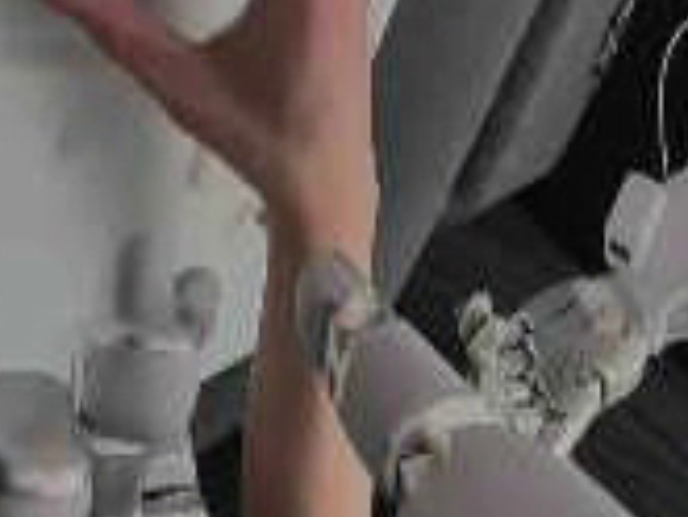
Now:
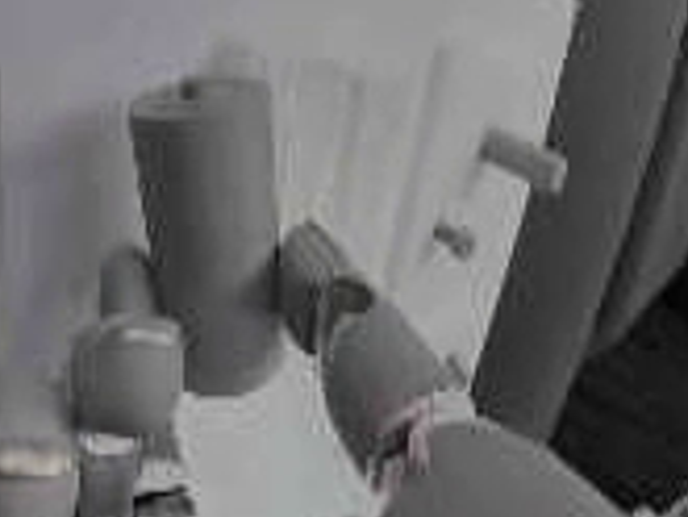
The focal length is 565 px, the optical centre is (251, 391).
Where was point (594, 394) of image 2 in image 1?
[450, 270]
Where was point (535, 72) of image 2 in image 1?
out of view
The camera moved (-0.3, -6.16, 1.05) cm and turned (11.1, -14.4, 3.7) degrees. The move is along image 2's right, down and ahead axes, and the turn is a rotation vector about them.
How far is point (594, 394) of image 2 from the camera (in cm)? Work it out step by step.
Match in image 1: (450, 270)
Lens distortion: too large to triangulate
Depth ≈ 189.1 cm
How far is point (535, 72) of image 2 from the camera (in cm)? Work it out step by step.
Match in image 1: out of view, so can't triangulate
Depth ≈ 28.7 cm
